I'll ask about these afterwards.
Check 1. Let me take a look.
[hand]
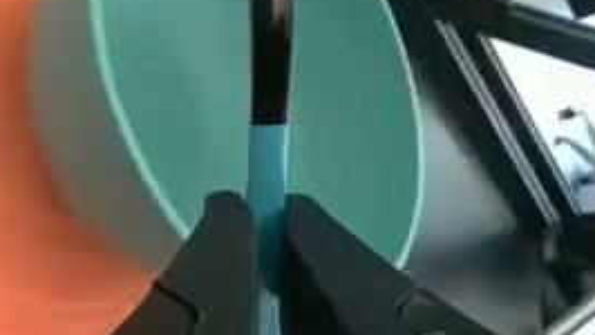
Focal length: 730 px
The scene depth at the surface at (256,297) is 74 mm.
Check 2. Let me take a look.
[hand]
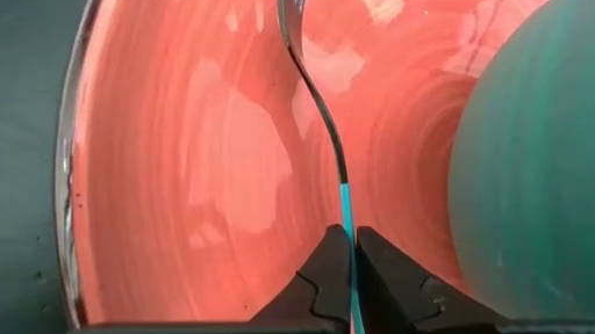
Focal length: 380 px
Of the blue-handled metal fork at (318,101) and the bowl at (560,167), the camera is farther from the blue-handled metal fork.
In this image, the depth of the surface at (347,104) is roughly 115 mm.
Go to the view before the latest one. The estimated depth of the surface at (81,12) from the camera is 160 mm.
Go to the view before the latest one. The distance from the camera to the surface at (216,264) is 80 mm.
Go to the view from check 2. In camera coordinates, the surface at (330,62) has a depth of 114 mm.
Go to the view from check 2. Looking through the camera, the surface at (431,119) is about 125 mm away.
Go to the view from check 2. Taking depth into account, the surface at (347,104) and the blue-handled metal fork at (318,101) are 11 mm apart.
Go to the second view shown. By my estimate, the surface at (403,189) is 120 mm from the camera.
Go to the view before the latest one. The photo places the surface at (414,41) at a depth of 478 mm.
